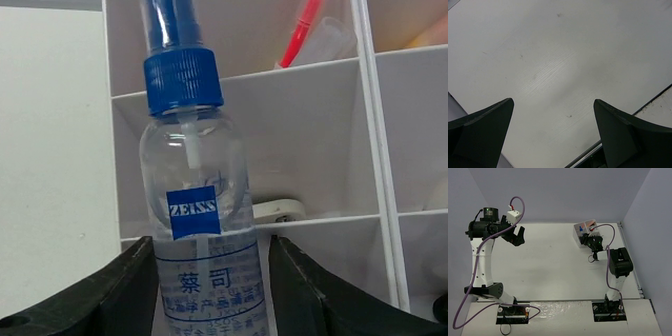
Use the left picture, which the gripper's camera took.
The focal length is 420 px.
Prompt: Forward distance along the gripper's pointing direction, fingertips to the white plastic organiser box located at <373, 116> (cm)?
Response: 2.8

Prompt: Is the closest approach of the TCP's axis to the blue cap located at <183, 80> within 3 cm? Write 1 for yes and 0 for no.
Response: 0

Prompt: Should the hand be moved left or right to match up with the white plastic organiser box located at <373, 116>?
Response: right

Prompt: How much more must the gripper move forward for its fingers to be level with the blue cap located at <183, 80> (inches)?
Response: 0.7

